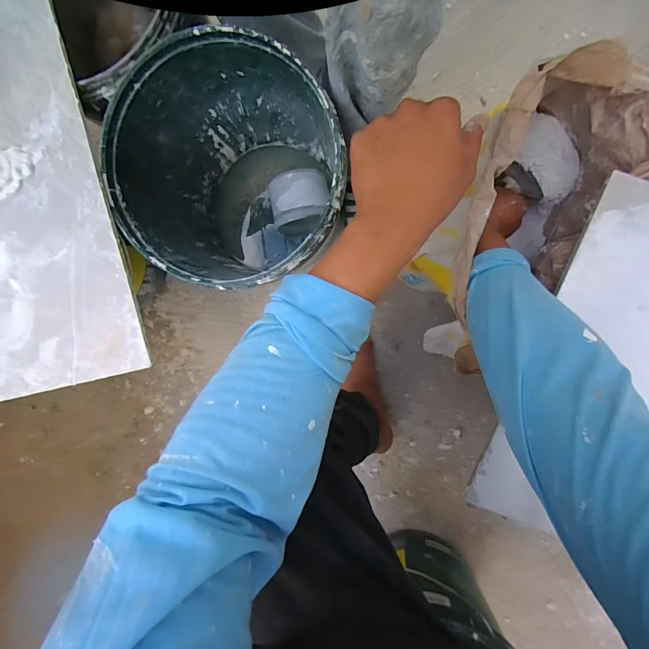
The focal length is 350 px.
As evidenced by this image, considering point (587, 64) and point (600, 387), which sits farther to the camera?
point (587, 64)

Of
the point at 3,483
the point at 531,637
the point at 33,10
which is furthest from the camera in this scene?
the point at 3,483

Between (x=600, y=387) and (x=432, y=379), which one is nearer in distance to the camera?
(x=600, y=387)

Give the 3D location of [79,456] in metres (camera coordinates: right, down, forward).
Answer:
(-0.595, 0.320, 0.859)

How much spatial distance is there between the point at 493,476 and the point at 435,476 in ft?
1.27

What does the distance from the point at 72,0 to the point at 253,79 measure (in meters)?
0.47

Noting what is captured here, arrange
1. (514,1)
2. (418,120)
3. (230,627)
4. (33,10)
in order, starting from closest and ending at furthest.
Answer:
(230,627) < (418,120) < (33,10) < (514,1)

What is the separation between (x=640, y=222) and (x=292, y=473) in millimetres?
451

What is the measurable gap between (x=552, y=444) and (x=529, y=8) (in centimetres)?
87.4

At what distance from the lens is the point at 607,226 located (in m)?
0.39

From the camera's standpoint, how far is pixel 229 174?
0.76 m

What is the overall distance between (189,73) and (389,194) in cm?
41.1

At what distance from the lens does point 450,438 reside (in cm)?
76.9

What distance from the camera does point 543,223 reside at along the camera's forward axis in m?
0.64

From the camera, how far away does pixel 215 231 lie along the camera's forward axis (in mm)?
726

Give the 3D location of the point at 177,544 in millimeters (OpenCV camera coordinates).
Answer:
(-81, 121, 196)

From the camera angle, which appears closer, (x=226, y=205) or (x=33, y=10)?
(x=33, y=10)

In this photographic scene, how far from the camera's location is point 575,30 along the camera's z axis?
698 millimetres

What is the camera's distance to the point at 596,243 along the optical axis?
397 millimetres

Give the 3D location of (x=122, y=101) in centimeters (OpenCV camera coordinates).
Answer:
(-26.3, -29.0, 46.1)

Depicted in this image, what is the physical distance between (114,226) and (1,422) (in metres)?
0.77

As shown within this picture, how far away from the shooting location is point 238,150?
2.325 ft

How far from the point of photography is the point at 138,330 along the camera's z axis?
457 mm
